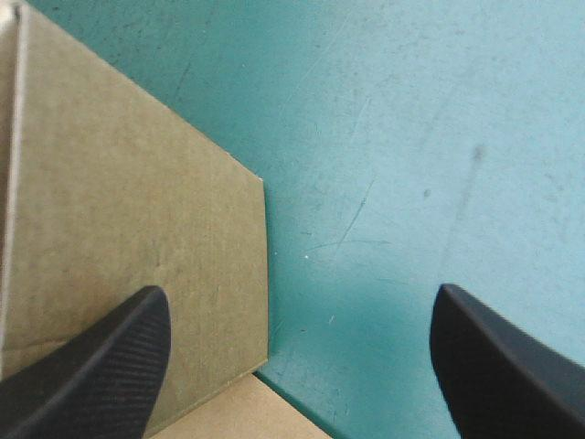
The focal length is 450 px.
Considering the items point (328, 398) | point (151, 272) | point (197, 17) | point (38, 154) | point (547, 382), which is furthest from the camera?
point (197, 17)

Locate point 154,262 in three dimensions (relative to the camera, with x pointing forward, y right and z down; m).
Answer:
(0.138, -0.042, 0.019)

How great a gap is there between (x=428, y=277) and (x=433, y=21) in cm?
15.7

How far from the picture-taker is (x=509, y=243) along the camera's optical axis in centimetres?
25.3

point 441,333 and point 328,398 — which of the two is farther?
point 328,398

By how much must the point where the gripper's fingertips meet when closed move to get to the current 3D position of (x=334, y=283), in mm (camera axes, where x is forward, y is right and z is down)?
(141, 23, 17)

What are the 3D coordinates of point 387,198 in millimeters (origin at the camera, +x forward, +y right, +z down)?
(268, 57, 0)

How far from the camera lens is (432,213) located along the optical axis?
0.26m

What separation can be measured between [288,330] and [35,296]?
185 mm

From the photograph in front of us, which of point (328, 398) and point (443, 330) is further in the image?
point (328, 398)

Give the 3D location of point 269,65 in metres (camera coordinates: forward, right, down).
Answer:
(0.295, -0.015, -0.086)

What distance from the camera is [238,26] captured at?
0.30 metres

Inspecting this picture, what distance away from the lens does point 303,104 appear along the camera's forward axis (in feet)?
0.94

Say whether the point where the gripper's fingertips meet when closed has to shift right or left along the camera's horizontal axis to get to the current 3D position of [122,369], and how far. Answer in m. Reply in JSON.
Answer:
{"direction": "left", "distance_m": 0.036}

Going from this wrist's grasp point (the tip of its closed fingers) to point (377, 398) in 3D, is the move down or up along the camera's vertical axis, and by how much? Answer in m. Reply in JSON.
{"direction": "down", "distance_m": 0.077}

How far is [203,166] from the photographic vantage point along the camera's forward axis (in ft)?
0.60

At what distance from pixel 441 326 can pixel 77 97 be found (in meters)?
0.10

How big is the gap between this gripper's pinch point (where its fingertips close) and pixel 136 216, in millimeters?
54

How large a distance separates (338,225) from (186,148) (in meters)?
0.13

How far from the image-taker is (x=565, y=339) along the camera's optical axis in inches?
9.43

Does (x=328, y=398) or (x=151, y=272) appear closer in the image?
(x=151, y=272)

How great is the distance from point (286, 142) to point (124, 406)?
0.21m

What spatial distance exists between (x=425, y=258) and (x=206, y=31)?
204 millimetres

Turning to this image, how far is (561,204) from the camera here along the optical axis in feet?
0.83

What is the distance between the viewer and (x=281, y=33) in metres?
0.30

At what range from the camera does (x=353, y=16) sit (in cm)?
29.2

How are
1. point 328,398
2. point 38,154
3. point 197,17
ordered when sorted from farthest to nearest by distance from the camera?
point 197,17 → point 328,398 → point 38,154
